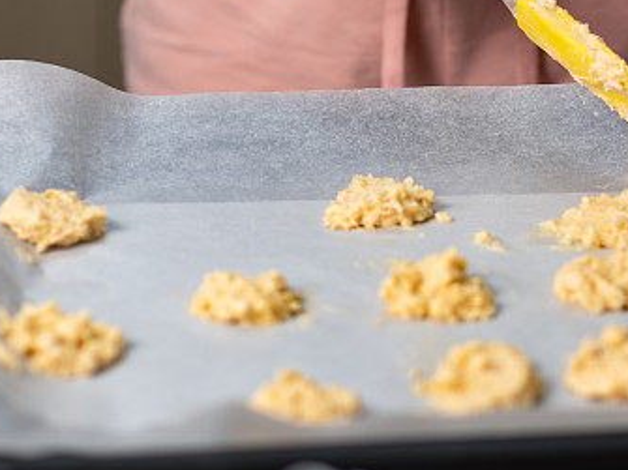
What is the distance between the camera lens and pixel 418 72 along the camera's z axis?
133cm

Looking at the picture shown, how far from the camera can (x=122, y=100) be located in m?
1.22

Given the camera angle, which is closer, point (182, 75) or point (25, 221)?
point (25, 221)

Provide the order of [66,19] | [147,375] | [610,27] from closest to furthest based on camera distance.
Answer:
[147,375] → [610,27] → [66,19]

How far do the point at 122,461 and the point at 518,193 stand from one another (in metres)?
0.47

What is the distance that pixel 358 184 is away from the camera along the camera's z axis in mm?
1115

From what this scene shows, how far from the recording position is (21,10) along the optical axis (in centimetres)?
272

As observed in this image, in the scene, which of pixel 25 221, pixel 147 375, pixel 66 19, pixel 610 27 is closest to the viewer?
pixel 147 375

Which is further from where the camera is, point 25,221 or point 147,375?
point 25,221

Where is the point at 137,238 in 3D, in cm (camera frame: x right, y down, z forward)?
(-12, 0, 108)

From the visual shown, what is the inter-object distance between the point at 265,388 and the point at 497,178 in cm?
38

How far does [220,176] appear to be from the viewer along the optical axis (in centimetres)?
116

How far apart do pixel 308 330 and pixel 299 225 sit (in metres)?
0.18

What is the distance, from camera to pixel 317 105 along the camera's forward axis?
1202mm

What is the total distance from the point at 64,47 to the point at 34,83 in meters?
1.62

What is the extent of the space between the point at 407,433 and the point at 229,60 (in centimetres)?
65

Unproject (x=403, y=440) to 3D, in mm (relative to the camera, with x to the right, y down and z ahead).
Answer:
(44, 100, 777)

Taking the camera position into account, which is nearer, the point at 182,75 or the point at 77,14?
the point at 182,75

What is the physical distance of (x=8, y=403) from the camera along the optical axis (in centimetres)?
84

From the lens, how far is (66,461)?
77cm

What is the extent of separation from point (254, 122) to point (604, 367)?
0.43 metres

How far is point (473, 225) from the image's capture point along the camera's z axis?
3.62ft

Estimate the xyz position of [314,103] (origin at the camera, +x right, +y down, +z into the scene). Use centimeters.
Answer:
(0, -10, 120)
